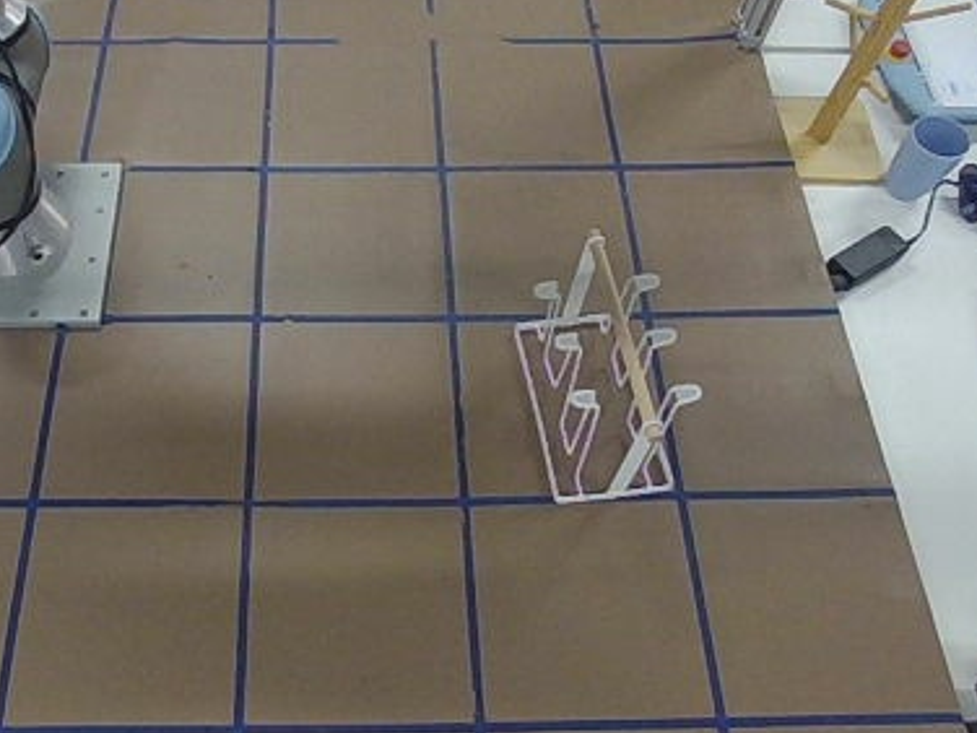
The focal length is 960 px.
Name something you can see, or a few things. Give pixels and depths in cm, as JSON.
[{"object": "white wire rack", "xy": [604, 409], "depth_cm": 111.0}, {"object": "wooden mug tree stand", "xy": [824, 139], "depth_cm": 139.7}, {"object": "blue mug on desk", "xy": [931, 149], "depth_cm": 129.7}]
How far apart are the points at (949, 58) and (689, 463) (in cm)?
85.9
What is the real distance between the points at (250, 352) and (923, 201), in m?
0.976
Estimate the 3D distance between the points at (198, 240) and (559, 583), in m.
0.614
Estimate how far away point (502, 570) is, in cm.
102.2
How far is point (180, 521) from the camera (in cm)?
105.1
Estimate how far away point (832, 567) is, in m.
1.018
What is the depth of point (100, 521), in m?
1.052
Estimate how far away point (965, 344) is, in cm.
124.5
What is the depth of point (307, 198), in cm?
127.2
